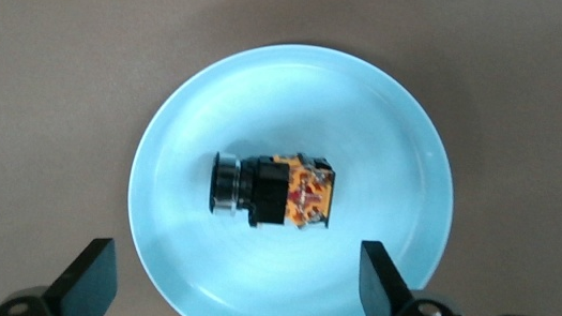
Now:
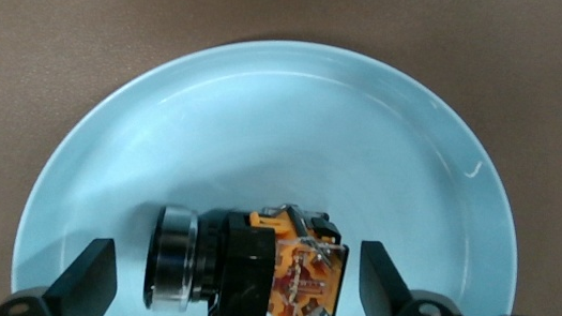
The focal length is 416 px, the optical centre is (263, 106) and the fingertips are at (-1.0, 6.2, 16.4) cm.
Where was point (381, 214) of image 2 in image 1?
[361, 158]
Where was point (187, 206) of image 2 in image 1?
[233, 154]
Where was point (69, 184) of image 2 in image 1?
[160, 142]
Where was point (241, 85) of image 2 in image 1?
[266, 74]
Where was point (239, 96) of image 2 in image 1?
[264, 82]
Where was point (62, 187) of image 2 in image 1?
[156, 144]
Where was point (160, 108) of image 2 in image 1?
[214, 92]
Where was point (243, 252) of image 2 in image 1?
[269, 176]
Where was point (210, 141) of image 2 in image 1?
[247, 111]
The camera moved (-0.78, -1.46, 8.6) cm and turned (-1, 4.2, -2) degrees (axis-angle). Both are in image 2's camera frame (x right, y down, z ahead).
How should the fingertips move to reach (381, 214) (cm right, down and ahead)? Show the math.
Match in image 1: (361, 158)
Lens distortion: small
With the camera's turn undone = (361, 158) rotated by (1, -4.2, 2) degrees = (327, 153)
Shift in y = 153 − 214 = -61 px
Pixels from centre = 153 − 106 = 47 px
Depth = (focal length × move down − pixels from centre × move ahead) ÷ shift = (416 × (-1.46) − 47 × 8.6) ÷ (-61) = (-607.36 − 404.2) ÷ (-61) = -1011.56 ÷ (-61) = 16.6 cm
Right of the camera = (x − centre x) × depth ÷ focal length = (381 − 263) × 16.6 ÷ 416 = 4.7 cm
Down from the camera = (y − centre y) × depth ÷ focal length = (214 − 106) × 16.6 ÷ 416 = 4.3 cm
From the fingertips = (right, down, depth) − fingertips = (4.7, 4.3, 16.6) − (-1.0, 6.2, 16.4) = (5.7, -1.9, 0.2) cm
Between the fingers? no
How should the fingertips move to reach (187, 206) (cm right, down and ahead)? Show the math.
Match in image 1: (233, 154)
Lens distortion: small
With the camera's turn undone = (233, 154) rotated by (1, -4.2, 2) degrees = (201, 145)
Shift in y = 145 − 206 = -61 px
Pixels from centre = 145 − 106 = 39 px
Depth = (focal length × move down − pixels from centre × move ahead) ÷ shift = (416 × (-1.46) − 39 × 8.6) ÷ (-61) = (-607.36 − 335.4) ÷ (-61) = -942.76 ÷ (-61) = 15.5 cm
Right of the camera = (x − centre x) × depth ÷ focal length = (187 − 263) × 15.5 ÷ 416 = -2.8 cm
Down from the camera = (y − centre y) × depth ÷ focal length = (206 − 106) × 15.5 ÷ 416 = 3.7 cm
From the fingertips = (right, down, depth) − fingertips = (-2.8, 3.7, 15.5) − (-1.0, 6.2, 16.4) = (-1.8, -2.5, -0.9) cm
Between the fingers? no
